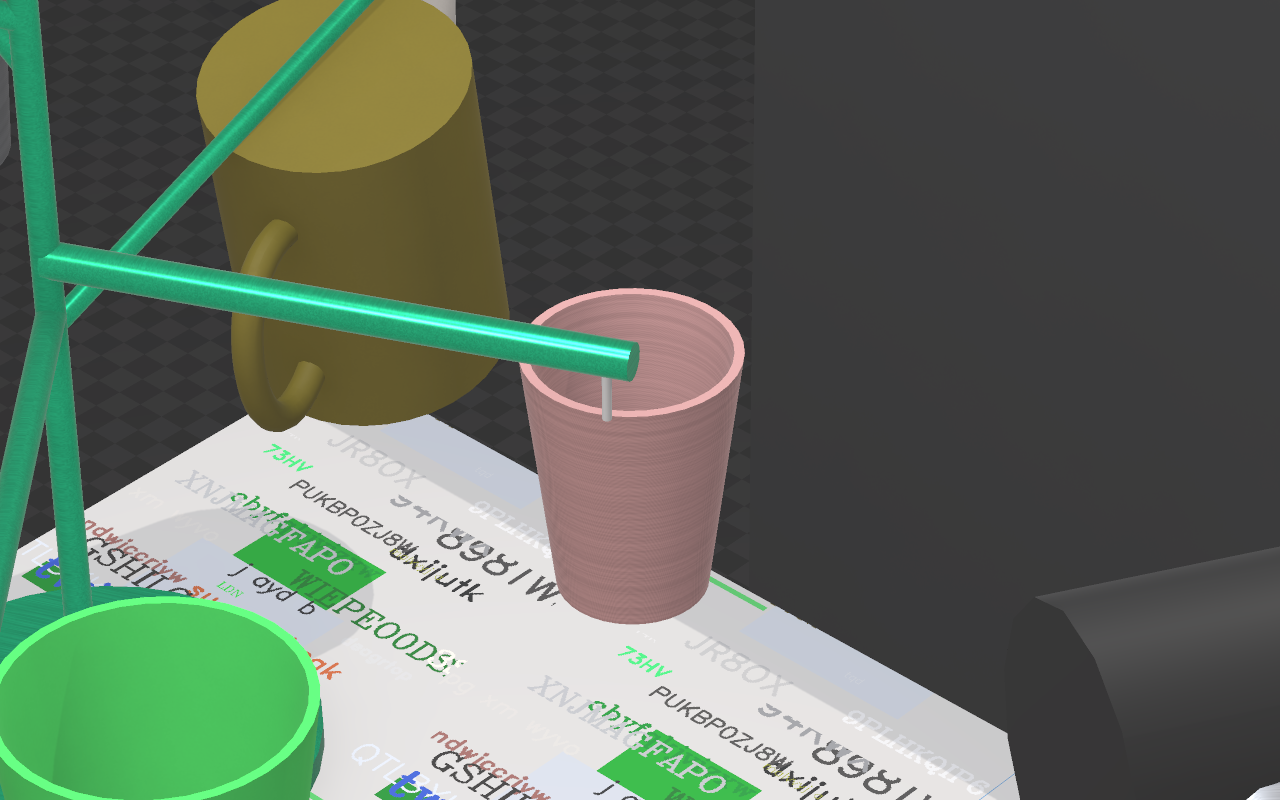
depth reading for the cup at <636, 465>	1.36 meters
the mug at <355, 206> / the spot at <121, 709> distance	0.20 meters
depth of the spot at <121, 709>	1.31 meters
camera-to-mug at <355, 206> distance	1.44 meters
